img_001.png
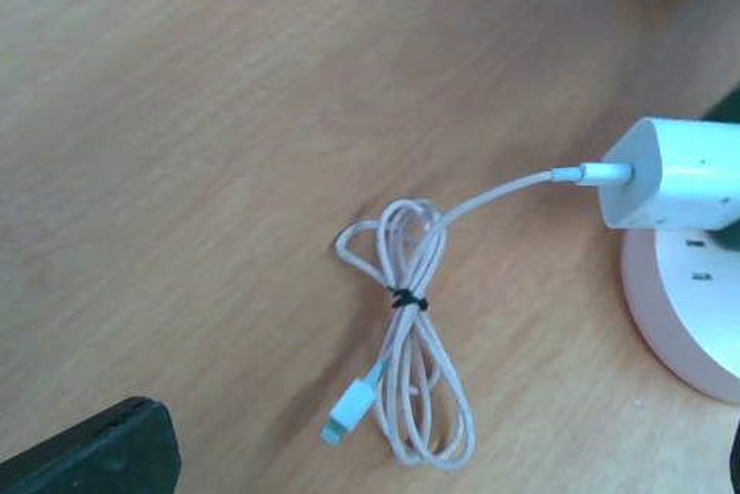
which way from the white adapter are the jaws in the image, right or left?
left
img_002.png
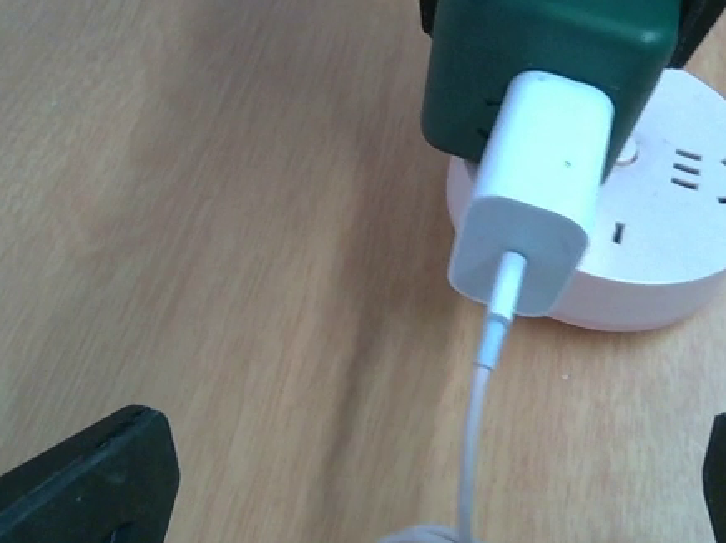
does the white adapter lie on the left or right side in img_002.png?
right
